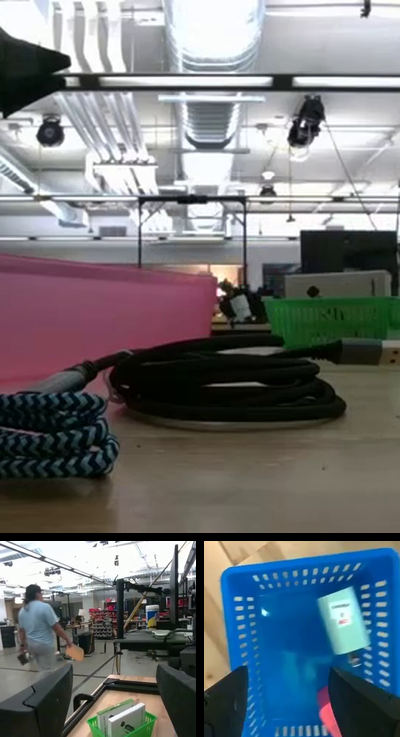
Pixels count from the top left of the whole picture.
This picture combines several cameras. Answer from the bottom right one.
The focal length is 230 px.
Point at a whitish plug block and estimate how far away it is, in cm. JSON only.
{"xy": [343, 619], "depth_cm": 15.7}
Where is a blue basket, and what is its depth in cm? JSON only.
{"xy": [244, 598], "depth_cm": 17.6}
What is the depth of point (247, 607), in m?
0.18
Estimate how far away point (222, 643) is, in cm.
21.7
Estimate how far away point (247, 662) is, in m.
0.18
